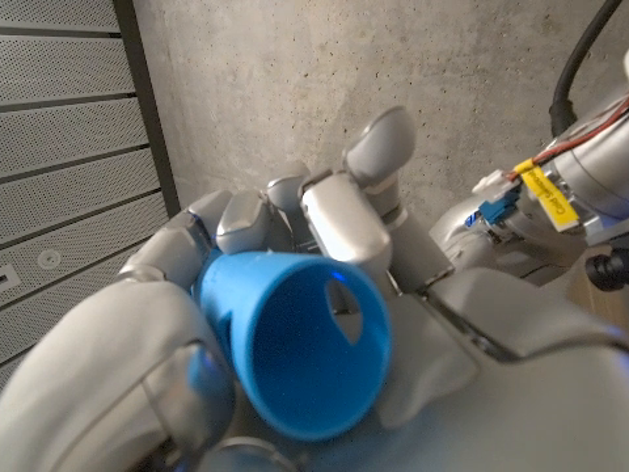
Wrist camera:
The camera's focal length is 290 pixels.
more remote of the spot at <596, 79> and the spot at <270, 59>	the spot at <270, 59>
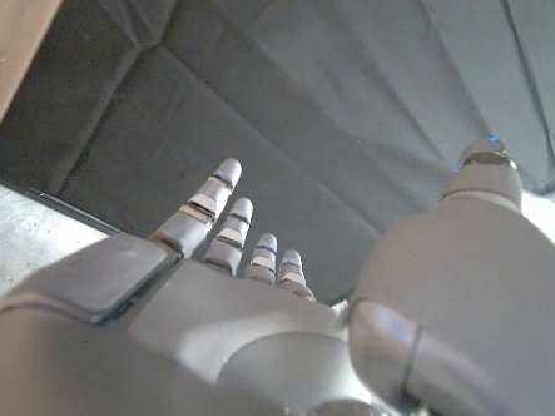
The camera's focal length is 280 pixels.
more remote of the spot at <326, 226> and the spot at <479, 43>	the spot at <326, 226>
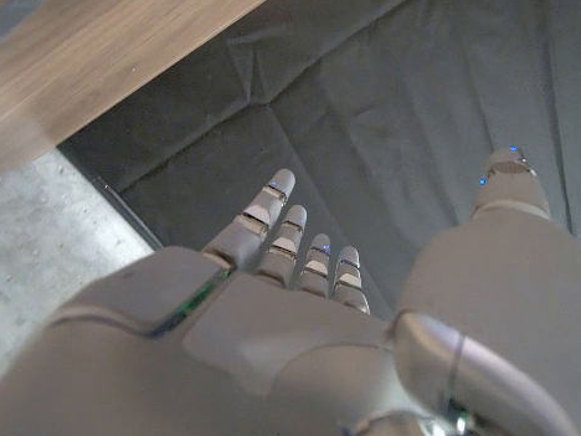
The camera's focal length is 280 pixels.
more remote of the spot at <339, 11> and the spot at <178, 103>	the spot at <178, 103>
